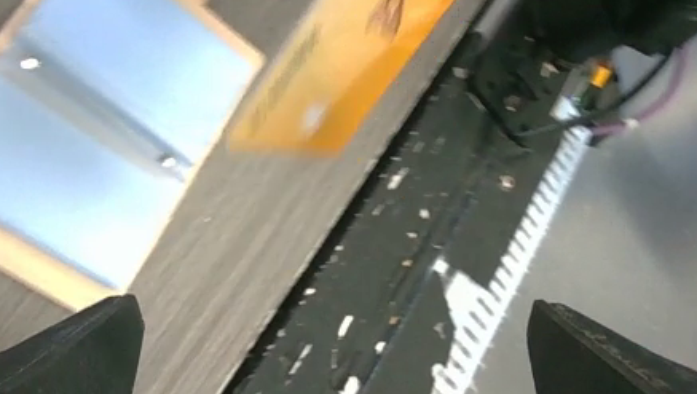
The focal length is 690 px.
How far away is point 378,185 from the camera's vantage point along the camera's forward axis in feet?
1.33

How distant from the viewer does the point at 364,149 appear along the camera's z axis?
15.82 inches

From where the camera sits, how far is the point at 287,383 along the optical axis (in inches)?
13.84

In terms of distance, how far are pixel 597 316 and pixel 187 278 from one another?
31.8 centimetres

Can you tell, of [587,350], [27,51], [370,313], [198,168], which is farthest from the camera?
[370,313]

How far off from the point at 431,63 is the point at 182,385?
9.82 inches

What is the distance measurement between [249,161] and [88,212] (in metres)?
0.09

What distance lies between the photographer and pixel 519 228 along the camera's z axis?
1.531ft

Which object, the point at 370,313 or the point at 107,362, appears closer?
the point at 107,362

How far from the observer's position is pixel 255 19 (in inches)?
14.60

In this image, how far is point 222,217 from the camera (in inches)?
13.55

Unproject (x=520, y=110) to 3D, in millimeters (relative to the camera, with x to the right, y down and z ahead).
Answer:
(118, -58, 474)

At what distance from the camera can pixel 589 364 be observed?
0.369 ft

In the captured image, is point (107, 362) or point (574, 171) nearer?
point (107, 362)

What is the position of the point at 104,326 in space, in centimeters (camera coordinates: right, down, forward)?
(-4.5, 2.4, 12.5)

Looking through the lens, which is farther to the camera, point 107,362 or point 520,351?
point 520,351

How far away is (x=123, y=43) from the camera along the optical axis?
0.32m

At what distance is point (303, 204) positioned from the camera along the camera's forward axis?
37.3 cm

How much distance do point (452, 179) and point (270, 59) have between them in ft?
0.46

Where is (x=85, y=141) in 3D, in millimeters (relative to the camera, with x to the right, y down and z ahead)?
(-116, -24, 303)

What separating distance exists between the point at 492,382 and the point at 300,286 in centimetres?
15.0

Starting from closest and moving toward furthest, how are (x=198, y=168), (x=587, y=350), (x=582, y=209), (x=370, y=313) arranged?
(x=587, y=350) → (x=198, y=168) → (x=370, y=313) → (x=582, y=209)

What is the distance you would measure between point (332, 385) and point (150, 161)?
152 mm
